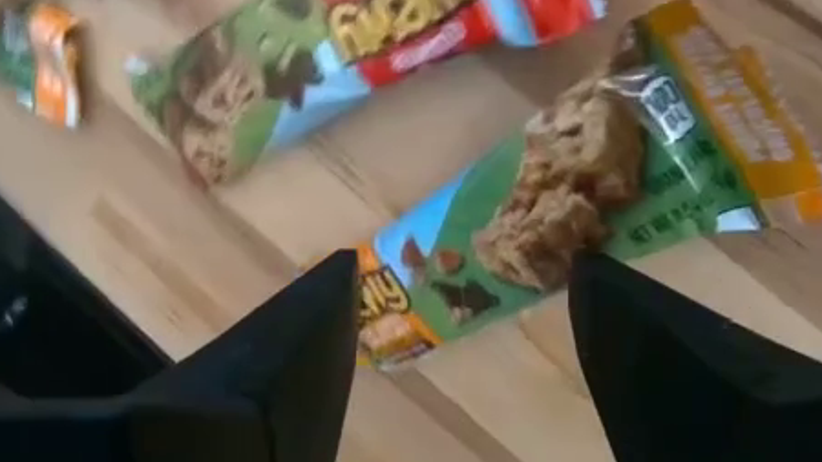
Q: What is the current distance between the fingertips and the red-and-green bar at (366, 13) in cm? No need to be exact.
A: 5 centimetres
Q: Must the end effector translate rightward to align with the green-and-orange bar at (601, 187)?
A: yes
